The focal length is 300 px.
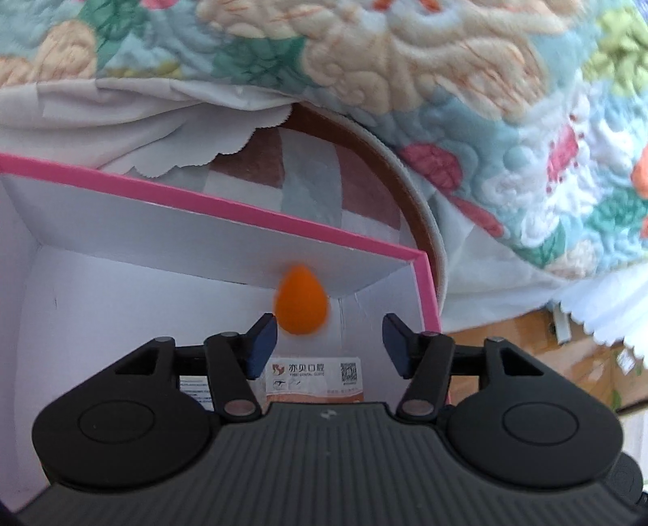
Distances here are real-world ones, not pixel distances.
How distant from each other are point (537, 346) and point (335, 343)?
1.644ft

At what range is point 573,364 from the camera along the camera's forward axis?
1.993ft

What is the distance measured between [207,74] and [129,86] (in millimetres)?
55

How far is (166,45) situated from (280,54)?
2.76 inches

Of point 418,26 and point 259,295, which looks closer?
point 418,26

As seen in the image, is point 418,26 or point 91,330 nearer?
point 418,26

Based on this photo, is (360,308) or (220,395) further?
(360,308)

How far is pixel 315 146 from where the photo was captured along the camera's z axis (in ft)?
0.757

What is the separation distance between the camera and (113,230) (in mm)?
149

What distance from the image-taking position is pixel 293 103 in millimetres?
188

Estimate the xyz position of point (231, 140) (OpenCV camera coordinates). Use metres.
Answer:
(-0.068, -0.079, 0.202)

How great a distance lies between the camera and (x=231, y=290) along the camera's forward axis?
23.2 centimetres

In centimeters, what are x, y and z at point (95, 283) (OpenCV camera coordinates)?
(-17.1, 2.5, 17.6)

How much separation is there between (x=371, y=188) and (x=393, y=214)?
26 millimetres

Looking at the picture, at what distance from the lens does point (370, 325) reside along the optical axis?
0.781ft

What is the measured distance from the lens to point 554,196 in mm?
174

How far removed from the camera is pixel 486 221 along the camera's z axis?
0.641 ft
